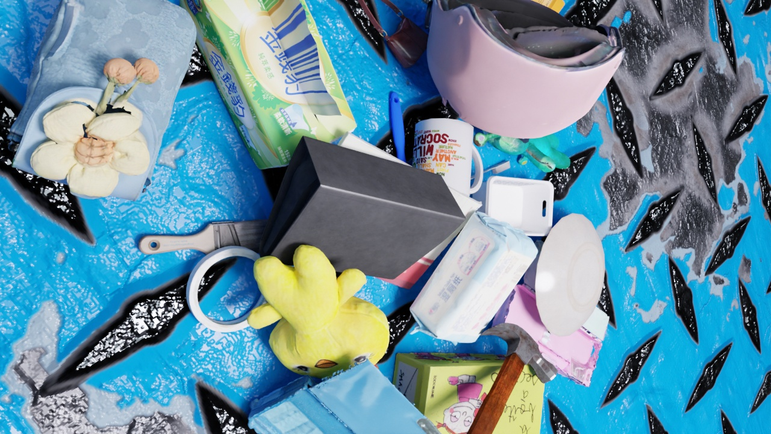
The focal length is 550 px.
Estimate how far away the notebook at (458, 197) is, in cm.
64.8
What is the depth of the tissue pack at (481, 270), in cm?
71.0
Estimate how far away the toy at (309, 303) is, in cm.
59.7
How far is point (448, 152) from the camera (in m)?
0.675
